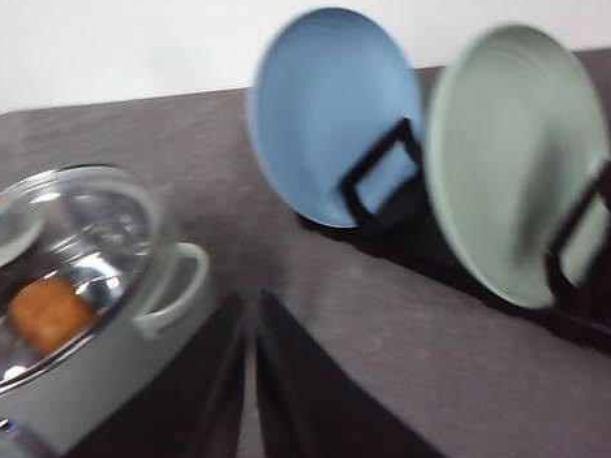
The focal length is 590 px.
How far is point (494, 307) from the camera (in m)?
0.452
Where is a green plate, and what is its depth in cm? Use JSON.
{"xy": [516, 139], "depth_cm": 45.0}
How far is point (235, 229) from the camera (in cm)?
62.3
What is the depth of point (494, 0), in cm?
68.0
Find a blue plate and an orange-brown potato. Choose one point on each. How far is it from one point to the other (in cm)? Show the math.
Blue plate: at (336, 81), depth ≈ 55.5 cm
Orange-brown potato: at (47, 311), depth ≈ 46.5 cm
Gap across the image ≈ 31.1 cm
Depth gap = 55.5 - 46.5 = 9.0 cm
Total distance = √(gap across the image² + depth gap²) = √(31.1² + 9.0²) = 32.4 cm
